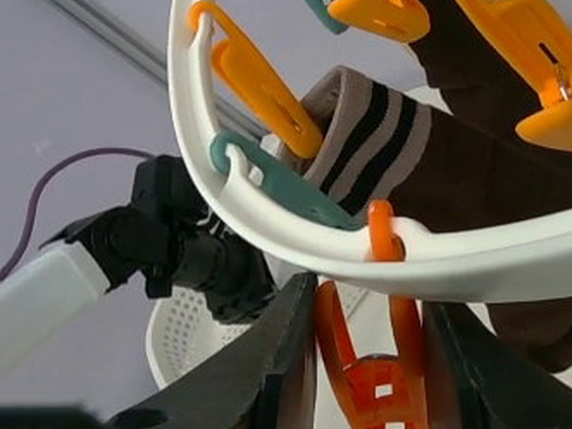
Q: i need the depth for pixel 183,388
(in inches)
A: 3.5
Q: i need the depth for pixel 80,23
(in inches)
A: 37.4
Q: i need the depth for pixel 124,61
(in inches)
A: 39.1
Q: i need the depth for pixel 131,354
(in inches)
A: 37.2
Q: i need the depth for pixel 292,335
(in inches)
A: 4.3
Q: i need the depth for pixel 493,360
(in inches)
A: 3.6
